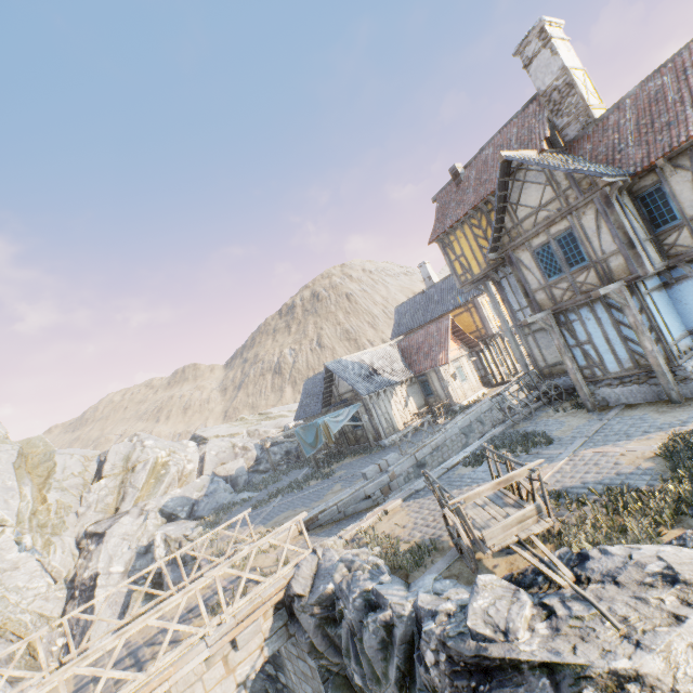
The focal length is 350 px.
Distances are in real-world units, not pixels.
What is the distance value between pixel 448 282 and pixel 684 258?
1940 centimetres

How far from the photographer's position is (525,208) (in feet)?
43.2

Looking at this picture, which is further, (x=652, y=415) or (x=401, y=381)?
(x=401, y=381)

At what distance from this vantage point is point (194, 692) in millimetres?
7637

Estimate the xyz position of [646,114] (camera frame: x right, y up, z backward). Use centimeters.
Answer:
(967, 747, -1115)

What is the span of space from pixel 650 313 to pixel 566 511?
7.58m

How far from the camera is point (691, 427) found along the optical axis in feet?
29.1

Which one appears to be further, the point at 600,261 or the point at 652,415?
the point at 600,261

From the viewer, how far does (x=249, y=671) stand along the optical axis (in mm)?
8344

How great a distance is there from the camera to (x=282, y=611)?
9.20m

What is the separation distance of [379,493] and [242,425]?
3290cm

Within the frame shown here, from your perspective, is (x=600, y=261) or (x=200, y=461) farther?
(x=200, y=461)

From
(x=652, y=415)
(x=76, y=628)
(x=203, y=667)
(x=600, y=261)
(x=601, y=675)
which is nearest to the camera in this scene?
(x=601, y=675)

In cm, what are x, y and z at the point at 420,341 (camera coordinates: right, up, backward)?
(561, 37, -2619)

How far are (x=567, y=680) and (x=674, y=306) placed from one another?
12512mm

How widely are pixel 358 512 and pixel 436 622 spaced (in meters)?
9.23

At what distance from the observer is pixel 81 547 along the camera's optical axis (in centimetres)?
2158

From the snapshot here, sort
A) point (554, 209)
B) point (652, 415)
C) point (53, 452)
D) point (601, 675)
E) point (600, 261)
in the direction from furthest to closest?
point (53, 452), point (554, 209), point (600, 261), point (652, 415), point (601, 675)

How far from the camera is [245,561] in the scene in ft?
37.2

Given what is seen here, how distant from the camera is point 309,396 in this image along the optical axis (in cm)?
2944

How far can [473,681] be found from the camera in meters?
4.84

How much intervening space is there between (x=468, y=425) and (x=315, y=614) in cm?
1483

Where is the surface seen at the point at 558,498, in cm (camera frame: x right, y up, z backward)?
(486, -349, -795)
